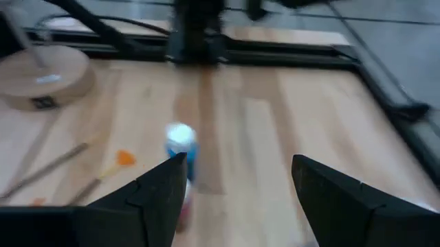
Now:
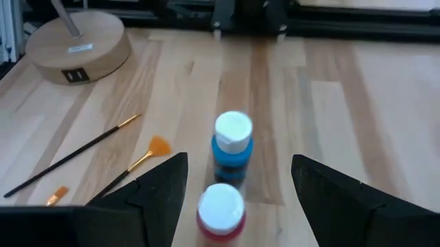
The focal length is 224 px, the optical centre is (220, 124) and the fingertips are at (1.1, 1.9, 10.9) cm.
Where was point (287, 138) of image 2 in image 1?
[228, 144]
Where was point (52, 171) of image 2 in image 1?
[26, 186]
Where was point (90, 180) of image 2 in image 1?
[65, 189]
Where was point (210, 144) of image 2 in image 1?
[167, 154]
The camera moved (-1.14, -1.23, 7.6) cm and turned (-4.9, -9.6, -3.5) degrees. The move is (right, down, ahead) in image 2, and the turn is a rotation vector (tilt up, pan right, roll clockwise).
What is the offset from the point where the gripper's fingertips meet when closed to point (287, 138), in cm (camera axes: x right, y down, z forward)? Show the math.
In image 1: (228, 144)
Lens distortion: small
Without the rotation = (228, 144) rotated by (4.9, 9.6, 3.5) degrees = (265, 127)
Shift in x = 265 - 287 = -22 px
Pixels from centre = 265 - 220 = 45 px
Depth = (focal length * move right - pixels from centre * move ahead) / shift = (224 * (-1.14) - 45 * 7.6) / (-22) = (-255.36 - 342) / (-22) = -597.36 / (-22) = 27.2 cm
Right of the camera = (x - centre x) * depth / focal length = (287 - 220) * 27.2 / 224 = 8.1 cm
Down from the camera = (y - centre y) * depth / focal length = (138 - 124) * 27.2 / 224 = 1.7 cm
Offset = (right, down, depth) - fingertips = (8.1, 1.7, 27.2) - (1.1, 1.9, 10.9) = (7.0, -0.2, 16.3) cm
Is that point where the fingertips would close? no
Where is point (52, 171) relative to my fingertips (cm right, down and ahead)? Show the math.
In image 1: (26, 186)
Lens distortion: small
Without the rotation = (26, 186) rotated by (4.9, 9.6, 3.5) degrees = (84, 151)
Shift in x = 84 - 52 = 32 px
Pixels from centre = 84 - 220 = -136 px
Depth = (focal length * move right - pixels from centre * move ahead) / shift = (224 * (-1.14) - (-136) * 7.6) / 32 = (-255.36 - (-1033.6)) / 32 = 778.24 / 32 = 24.3 cm
Right of the camera ~ -18.5 cm
Down from the camera ~ 5.2 cm
Offset = (right, down, depth) - fingertips = (-18.5, 5.2, 24.3) - (1.1, 1.9, 10.9) = (-19.6, 3.3, 13.4) cm
Is that point where the fingertips would close? no
